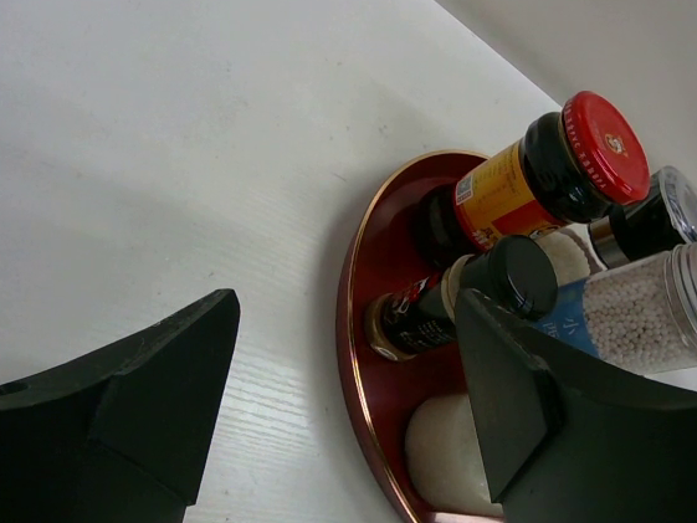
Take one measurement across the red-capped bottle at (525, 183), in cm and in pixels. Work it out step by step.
Physical size ≈ 14.4 cm
Endpoints: (413, 234), (635, 134)
Apparent size = √((635 − 413)² + (234 − 134)²) = 243 px
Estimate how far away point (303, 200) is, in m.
0.297
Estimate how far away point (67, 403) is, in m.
0.065
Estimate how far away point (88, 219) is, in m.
0.221
